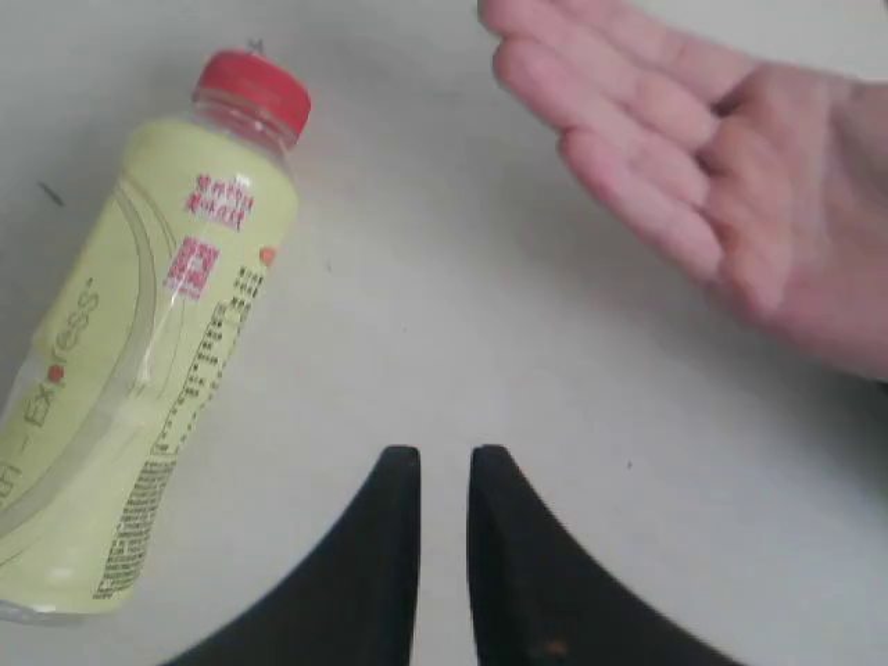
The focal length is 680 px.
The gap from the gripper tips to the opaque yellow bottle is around 135 millimetres.
